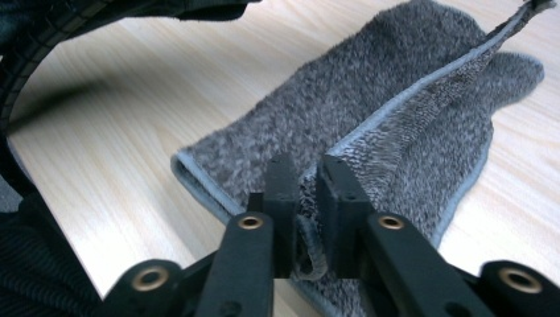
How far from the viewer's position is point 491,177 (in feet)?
0.582

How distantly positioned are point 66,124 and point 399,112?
0.665 ft

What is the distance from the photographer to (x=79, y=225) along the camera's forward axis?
0.139 metres

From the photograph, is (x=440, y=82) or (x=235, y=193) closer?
(x=235, y=193)

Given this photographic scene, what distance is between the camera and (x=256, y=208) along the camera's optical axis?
3.31 inches

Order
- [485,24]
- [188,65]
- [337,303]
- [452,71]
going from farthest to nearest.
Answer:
[485,24] → [188,65] → [452,71] → [337,303]

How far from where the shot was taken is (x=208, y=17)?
0.584 ft

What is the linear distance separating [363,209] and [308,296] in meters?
0.046

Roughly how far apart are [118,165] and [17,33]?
0.261ft

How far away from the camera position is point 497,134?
0.661ft

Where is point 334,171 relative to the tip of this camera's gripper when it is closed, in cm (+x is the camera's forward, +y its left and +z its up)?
(-1.9, -0.9, 0.2)

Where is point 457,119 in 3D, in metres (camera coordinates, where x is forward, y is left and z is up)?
(0.198, -0.123, 0.027)

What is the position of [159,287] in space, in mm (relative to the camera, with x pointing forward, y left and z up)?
(54, 23, -24)

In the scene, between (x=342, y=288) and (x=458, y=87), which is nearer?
(x=342, y=288)

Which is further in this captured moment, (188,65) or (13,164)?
(188,65)

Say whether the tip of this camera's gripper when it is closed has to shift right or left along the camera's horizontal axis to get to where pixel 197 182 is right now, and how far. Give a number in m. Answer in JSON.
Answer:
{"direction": "left", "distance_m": 0.047}

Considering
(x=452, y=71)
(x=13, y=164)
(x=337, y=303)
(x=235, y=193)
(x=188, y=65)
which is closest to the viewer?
(x=337, y=303)

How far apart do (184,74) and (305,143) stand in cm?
10.9

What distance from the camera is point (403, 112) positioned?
171mm

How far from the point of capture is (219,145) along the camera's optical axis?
0.161 m

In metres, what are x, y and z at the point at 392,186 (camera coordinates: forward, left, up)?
(0.155, -0.061, -0.015)

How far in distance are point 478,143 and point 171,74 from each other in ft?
0.719

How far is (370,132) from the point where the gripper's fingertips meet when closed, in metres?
0.059

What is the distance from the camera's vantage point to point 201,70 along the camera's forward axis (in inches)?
8.57

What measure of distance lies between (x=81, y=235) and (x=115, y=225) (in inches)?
0.60

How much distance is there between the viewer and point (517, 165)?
18.5 cm

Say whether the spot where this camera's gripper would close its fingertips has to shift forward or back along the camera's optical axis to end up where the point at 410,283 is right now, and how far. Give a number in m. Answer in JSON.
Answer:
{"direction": "back", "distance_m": 0.062}
